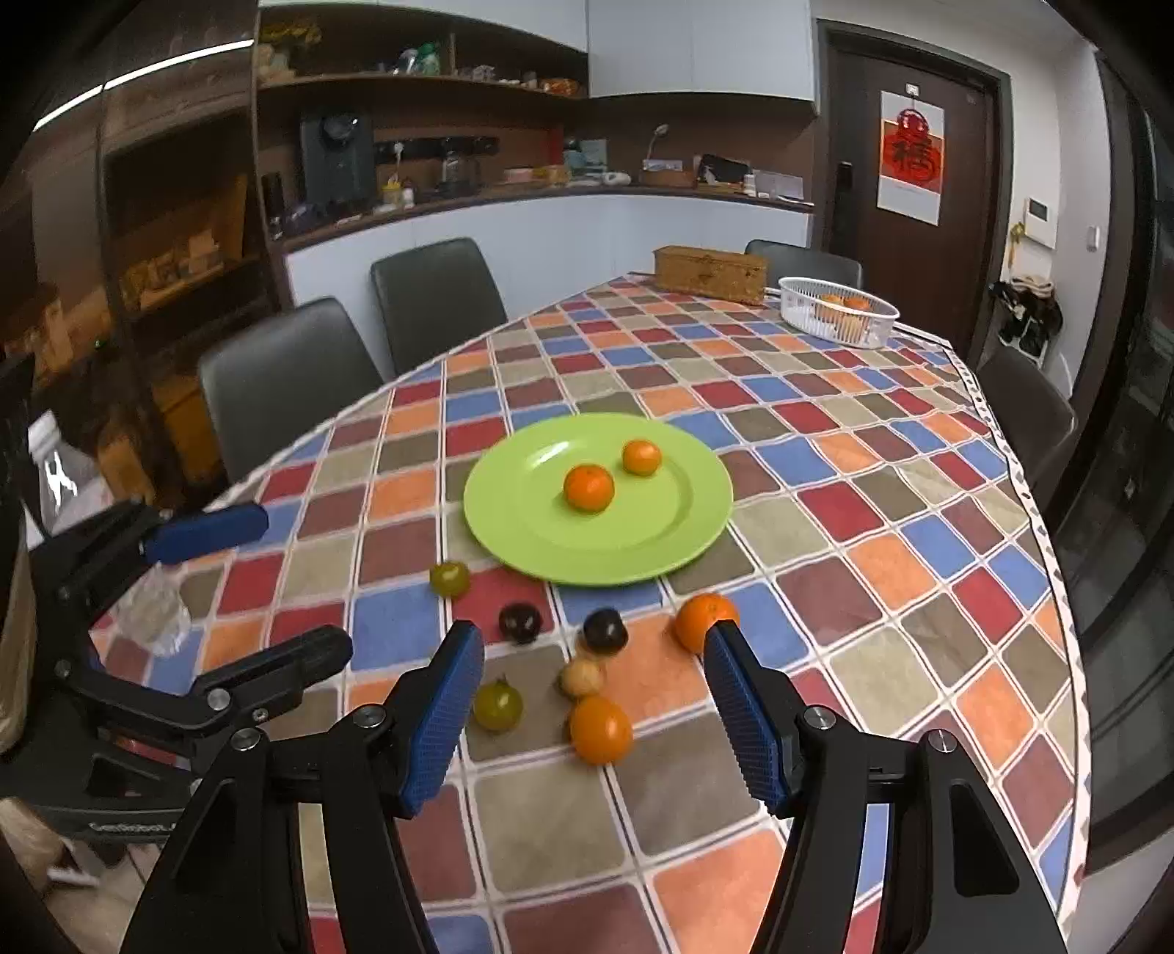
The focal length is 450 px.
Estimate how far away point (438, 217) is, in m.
1.06
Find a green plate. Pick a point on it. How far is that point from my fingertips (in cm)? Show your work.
Where the fingertips would meet: at (597, 631), depth ~ 12.9 cm
Green plate: at (529, 536), depth ~ 33.9 cm
Ahead = object depth - fingertip depth = 33.9 - 12.9 = 21.0 cm
Right of the fingertips ~ -5.0 cm
Down from the fingertips ~ -1.3 cm
Total distance = sqrt(ahead**2 + right**2 + down**2) = sqrt(21.0**2 + (-5.0)**2 + (-1.3)**2) = 21.6 cm
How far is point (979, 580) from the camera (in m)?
0.29
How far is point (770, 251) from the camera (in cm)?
110.1
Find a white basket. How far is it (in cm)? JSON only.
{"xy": [837, 312], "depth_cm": 67.4}
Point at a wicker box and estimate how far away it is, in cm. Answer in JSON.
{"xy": [709, 274], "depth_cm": 88.4}
